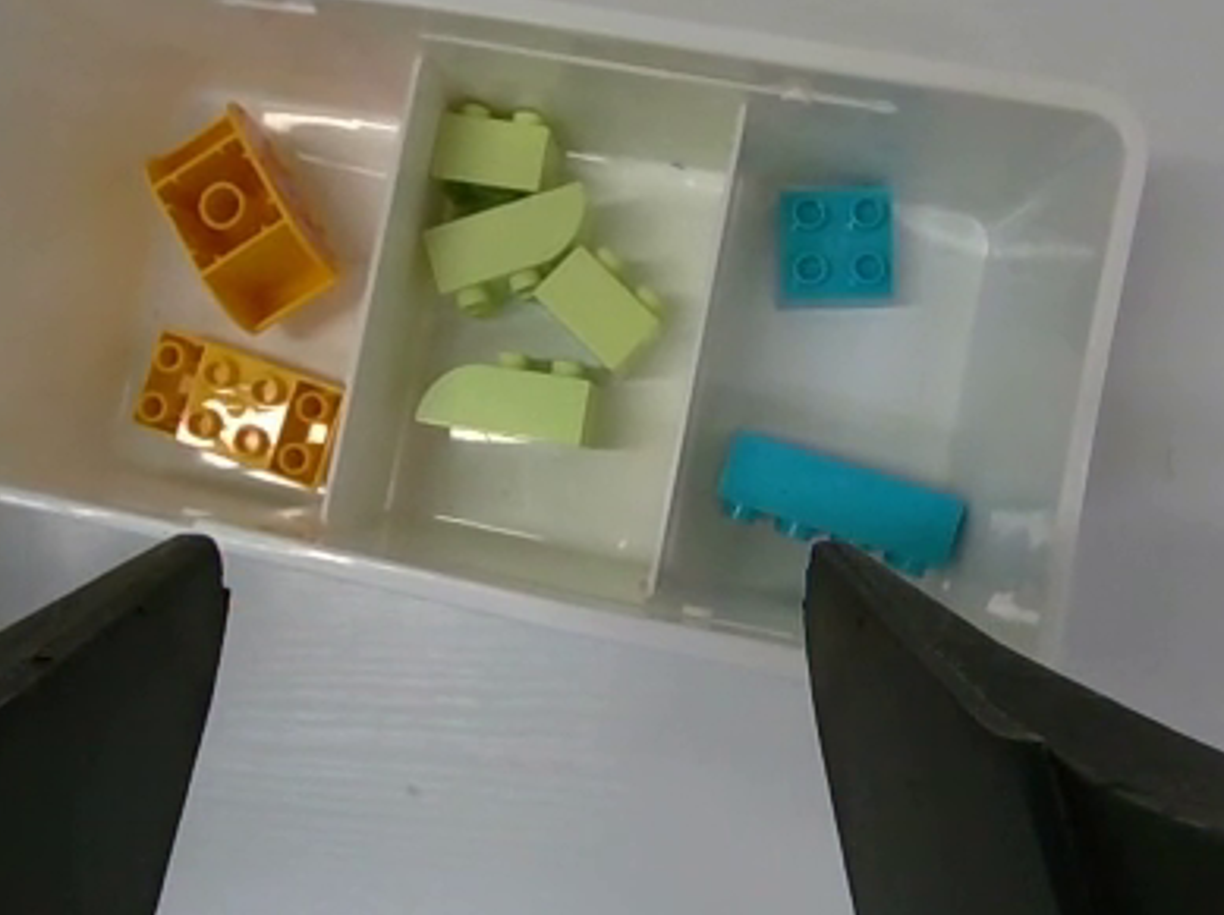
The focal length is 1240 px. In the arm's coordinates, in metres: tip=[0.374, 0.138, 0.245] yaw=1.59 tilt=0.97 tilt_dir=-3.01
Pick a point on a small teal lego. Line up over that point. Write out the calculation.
Small teal lego: pixel (819, 495)
Spot straight below the gripper: (642, 543)
Error right in the image ≈ 0.045 m
Error up in the image ≈ 0.013 m
Image right, in the arm's axes = (cos(yaw), sin(yaw)) = (cos(1.59), sin(1.59)) = (-0.019, 1.000)
Image up, in the arm's axes = (-sin(yaw), cos(yaw)) = (-1.000, -0.019)
Move = error right * image right + error up * image up = 0.045 * (-0.019, 1.000) + 0.013 * (-1.000, -0.019) = (-0.014, 0.045) m
New position = tip + move = (0.374, 0.138) + (-0.014, 0.045) = (0.360, 0.183) m
Length of the move = sqrt((-0.014)^2 + 0.045^2) = 0.047 m
Lined up already (within 0.02 m)? 0.047 >= 0.02, so no
